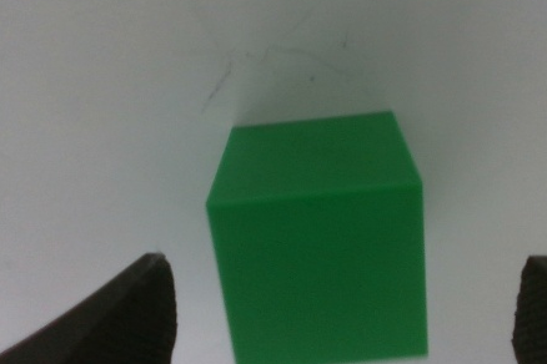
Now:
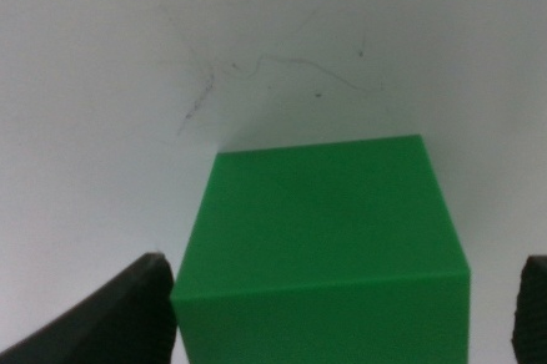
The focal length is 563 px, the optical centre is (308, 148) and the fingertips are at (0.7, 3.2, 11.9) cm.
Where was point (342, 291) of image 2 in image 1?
[326, 200]
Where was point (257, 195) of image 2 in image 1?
[265, 150]
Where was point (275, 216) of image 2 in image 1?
[278, 161]
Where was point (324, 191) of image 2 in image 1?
[315, 145]
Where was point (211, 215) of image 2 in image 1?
[230, 163]
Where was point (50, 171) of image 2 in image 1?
[99, 143]
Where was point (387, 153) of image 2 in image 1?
[365, 122]
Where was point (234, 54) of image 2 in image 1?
[247, 45]
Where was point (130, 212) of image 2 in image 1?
[161, 180]
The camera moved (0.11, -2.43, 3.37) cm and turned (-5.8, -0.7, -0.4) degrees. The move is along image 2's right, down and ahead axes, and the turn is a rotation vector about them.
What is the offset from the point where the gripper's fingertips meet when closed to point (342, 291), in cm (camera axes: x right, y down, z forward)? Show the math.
In image 1: (326, 200)
Lens distortion: small
With the camera's turn undone = (326, 200) rotated by (5.8, 0.7, 0.4) degrees = (333, 143)
Disparity in y = 143 − 291 = -148 px
Pixels from centre = 143 − 148 = -5 px
Depth = (focal length × move down − pixels from centre × move ahead) ÷ disparity = (563 × (-2.43) − (-5) × 3.37) ÷ (-148) = (-1368.09 − (-16.85)) ÷ (-148) = -1351.24 ÷ (-148) = 9.1 cm
Right of the camera = (x − centre x) × depth ÷ focal length = (342 − 308) × 9.1 ÷ 563 = 0.5 cm
Down from the camera = (y − centre y) × depth ÷ focal length = (291 − 148) × 9.1 ÷ 563 = 2.3 cm
From the fingertips = (right, down, depth) − fingertips = (0.5, 2.3, 9.1) − (0.7, 3.2, 11.9) = (-0.2, -0.9, -2.8) cm
Would the fingertips close on that exact spot? maybe
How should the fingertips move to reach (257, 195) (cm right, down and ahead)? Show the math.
In image 1: (265, 150)
Lens distortion: small
With the camera's turn undone = (265, 150) rotated by (5.8, 0.7, 0.4) degrees = (272, 93)
Disparity in y = 93 − 195 = -102 px
Pixels from centre = 93 − 148 = -55 px
Depth = (focal length × move down − pixels from centre × move ahead) ÷ disparity = (563 × (-2.43) − (-55) × 3.37) ÷ (-102) = (-1368.09 − (-185.35)) ÷ (-102) = -1182.74 ÷ (-102) = 11.6 cm
Right of the camera = (x − centre x) × depth ÷ focal length = (257 − 308) × 11.6 ÷ 563 = -1.1 cm
Down from the camera = (y − centre y) × depth ÷ focal length = (195 − 148) × 11.6 ÷ 563 = 1.0 cm
From the fingertips = (right, down, depth) − fingertips = (-1.1, 1.0, 11.6) − (0.7, 3.2, 11.9) = (-1.8, -2.2, -0.3) cm
Would the fingertips close on that exact spot? no
